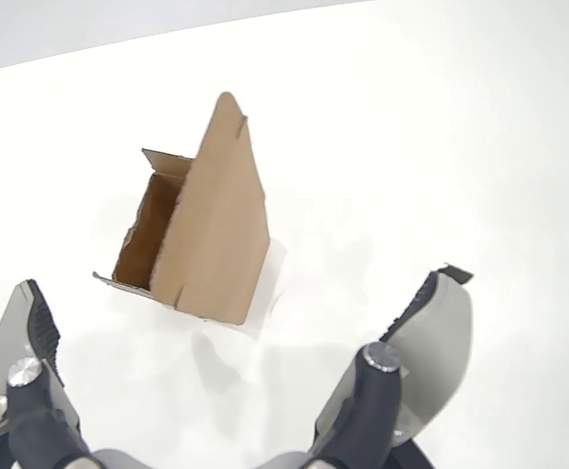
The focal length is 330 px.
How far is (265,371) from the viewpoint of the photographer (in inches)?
10.00

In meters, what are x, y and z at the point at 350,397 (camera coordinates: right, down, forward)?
(0.016, 0.038, 0.076)

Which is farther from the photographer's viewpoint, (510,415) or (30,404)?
(510,415)

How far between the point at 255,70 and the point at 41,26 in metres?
1.493

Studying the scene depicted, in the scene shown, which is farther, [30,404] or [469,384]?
[469,384]

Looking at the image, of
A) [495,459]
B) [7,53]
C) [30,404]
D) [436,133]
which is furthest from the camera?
[7,53]

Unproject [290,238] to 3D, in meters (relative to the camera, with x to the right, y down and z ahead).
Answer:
(0.004, 0.002, 0.286)

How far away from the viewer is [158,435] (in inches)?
9.44

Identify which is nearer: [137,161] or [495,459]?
[495,459]

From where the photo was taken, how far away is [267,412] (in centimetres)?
24.5

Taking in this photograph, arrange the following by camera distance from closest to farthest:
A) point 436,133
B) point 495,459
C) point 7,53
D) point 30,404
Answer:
point 30,404 < point 495,459 < point 436,133 < point 7,53

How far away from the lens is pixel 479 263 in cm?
27.3

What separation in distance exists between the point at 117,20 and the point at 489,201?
58.55 inches

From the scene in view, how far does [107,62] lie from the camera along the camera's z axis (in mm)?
358

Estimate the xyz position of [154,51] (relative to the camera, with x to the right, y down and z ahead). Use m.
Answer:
(-0.148, -0.213, 0.358)

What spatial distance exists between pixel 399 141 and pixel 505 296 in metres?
0.151

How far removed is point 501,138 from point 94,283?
38.3 centimetres

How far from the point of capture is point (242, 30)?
0.357 metres

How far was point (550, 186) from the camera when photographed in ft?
0.946

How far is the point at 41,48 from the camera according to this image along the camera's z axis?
1164 millimetres

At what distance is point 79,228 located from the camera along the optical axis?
0.297 metres

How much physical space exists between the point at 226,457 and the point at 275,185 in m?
0.232

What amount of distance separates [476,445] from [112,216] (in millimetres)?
356
